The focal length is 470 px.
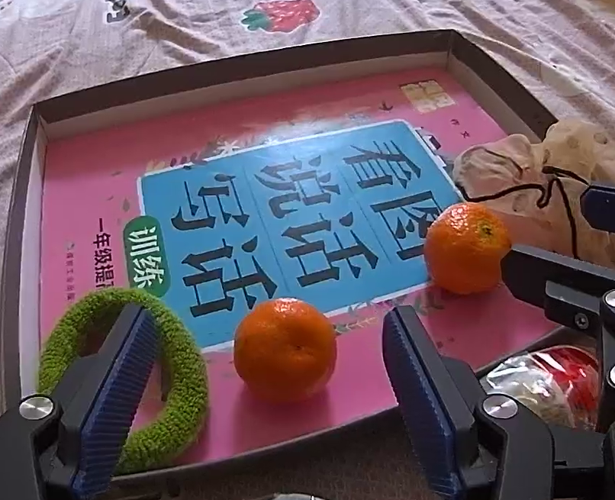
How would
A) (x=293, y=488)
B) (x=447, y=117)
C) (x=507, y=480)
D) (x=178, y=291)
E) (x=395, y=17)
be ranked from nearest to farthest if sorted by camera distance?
(x=507, y=480)
(x=293, y=488)
(x=178, y=291)
(x=447, y=117)
(x=395, y=17)

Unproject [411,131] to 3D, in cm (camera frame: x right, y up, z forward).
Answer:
(6.6, 7.2, 28.2)

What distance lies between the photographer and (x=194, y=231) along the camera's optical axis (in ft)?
0.760

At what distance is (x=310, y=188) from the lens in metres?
0.250

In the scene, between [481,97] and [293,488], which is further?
[481,97]

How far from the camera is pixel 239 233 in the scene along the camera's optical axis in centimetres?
23.1

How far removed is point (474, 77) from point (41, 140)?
0.973 ft

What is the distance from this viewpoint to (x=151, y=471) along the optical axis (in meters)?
0.134

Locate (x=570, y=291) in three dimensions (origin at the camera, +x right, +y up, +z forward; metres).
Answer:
(0.077, -0.014, 0.122)

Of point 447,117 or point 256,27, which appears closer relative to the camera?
point 447,117

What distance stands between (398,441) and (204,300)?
0.104 metres

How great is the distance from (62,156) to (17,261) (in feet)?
0.303

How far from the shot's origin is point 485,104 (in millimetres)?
298

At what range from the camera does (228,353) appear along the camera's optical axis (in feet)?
0.637

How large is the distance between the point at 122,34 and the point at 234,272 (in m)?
0.250

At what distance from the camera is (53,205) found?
234 millimetres

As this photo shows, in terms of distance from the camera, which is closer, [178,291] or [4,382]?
[4,382]

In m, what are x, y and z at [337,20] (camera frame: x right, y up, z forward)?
(0.028, 0.195, 0.370)

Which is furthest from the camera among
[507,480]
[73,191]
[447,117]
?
[447,117]

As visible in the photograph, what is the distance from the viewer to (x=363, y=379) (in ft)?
0.619

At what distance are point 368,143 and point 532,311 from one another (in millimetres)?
136

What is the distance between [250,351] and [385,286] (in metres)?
0.078

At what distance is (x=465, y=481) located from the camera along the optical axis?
0.072m
